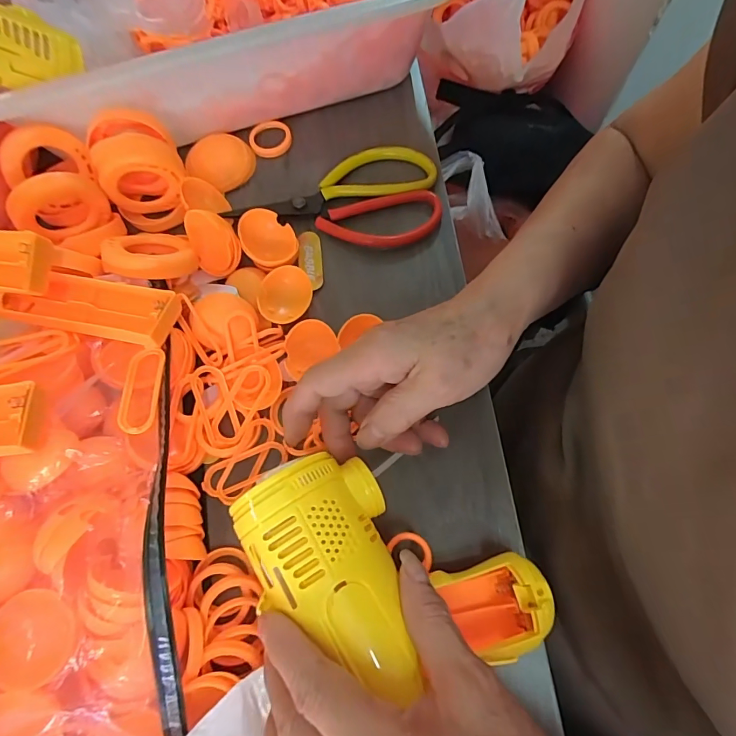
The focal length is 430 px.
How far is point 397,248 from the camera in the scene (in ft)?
1.060

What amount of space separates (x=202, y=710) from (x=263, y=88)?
39.2cm

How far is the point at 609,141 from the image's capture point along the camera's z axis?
0.927ft

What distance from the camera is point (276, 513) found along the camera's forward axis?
0.193m

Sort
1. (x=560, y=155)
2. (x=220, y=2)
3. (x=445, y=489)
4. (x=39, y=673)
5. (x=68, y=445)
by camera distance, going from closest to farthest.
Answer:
1. (x=39, y=673)
2. (x=68, y=445)
3. (x=445, y=489)
4. (x=220, y=2)
5. (x=560, y=155)

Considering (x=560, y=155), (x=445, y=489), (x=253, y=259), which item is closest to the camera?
(x=445, y=489)

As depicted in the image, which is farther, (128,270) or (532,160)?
(532,160)

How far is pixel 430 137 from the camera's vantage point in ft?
1.305

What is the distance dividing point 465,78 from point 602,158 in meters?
0.376

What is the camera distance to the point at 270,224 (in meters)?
0.317

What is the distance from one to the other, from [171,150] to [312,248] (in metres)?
0.122

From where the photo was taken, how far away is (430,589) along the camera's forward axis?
190 mm

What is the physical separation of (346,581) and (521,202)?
1.766 feet

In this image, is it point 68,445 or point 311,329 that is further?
point 311,329

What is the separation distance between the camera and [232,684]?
0.205 meters

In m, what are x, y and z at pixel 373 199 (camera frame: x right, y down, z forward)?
(0.004, -0.129, 0.332)

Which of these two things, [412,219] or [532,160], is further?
[532,160]

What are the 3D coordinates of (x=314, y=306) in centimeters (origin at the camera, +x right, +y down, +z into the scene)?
(-3.8, -4.3, 30.7)

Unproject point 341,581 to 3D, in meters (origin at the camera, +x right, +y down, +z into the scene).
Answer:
(-0.011, 0.091, 0.185)

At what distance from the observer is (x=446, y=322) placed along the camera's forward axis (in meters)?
0.211

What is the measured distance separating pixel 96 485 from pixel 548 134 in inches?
24.64

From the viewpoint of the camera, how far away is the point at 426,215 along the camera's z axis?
335 millimetres

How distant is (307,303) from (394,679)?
22.3 cm
